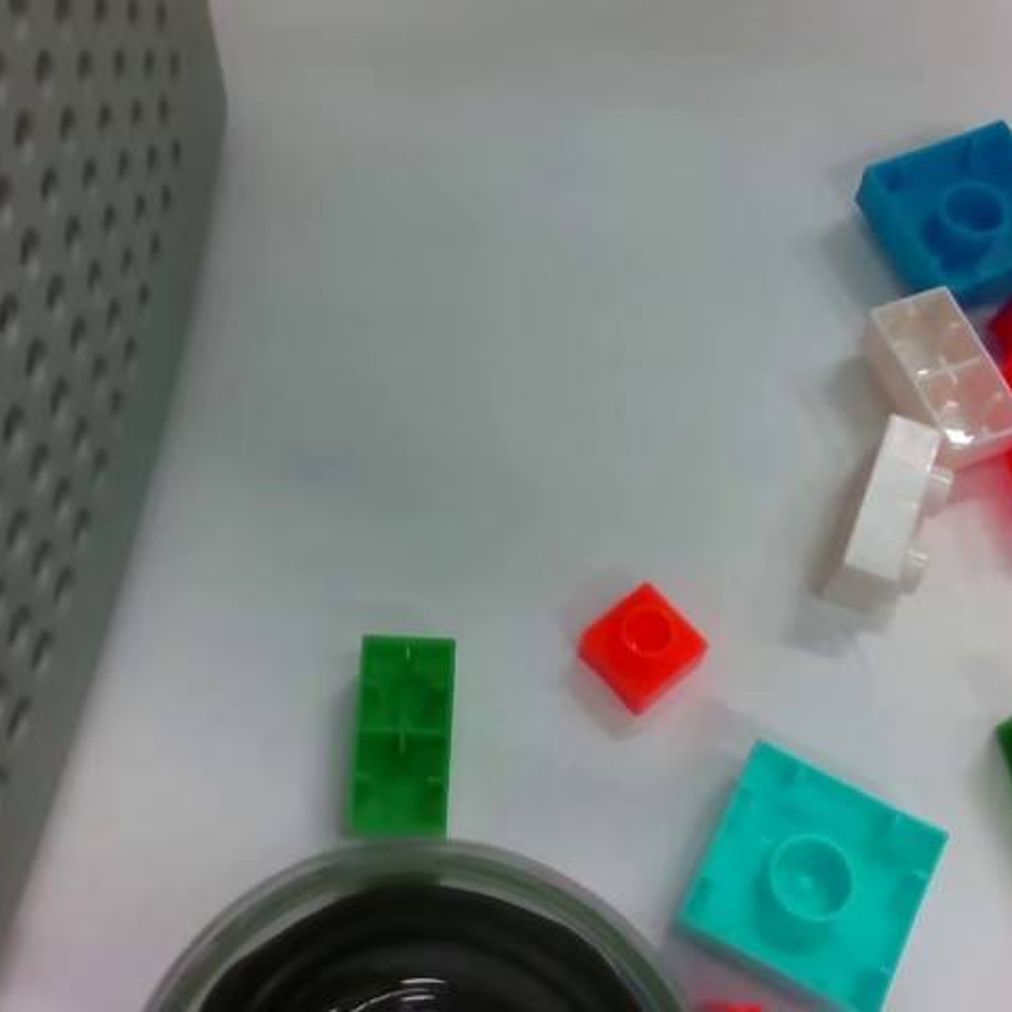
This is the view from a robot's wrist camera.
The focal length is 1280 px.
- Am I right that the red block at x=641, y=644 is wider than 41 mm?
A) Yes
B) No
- B
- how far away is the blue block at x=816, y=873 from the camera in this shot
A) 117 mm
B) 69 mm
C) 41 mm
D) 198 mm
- D
